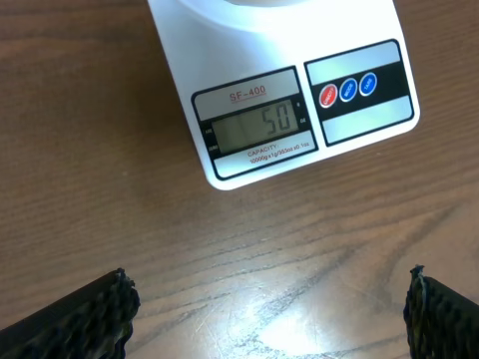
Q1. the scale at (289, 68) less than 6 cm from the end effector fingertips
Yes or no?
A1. No

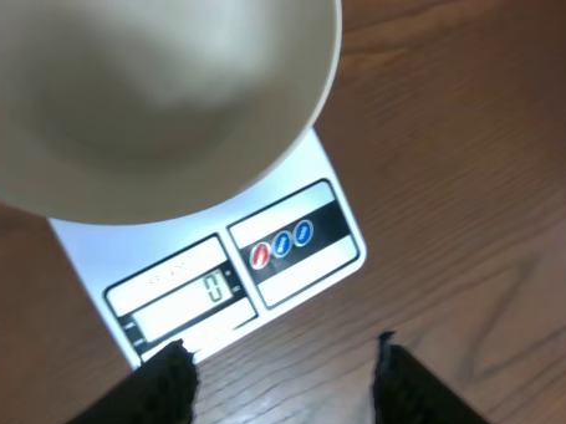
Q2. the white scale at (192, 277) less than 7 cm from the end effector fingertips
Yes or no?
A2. No

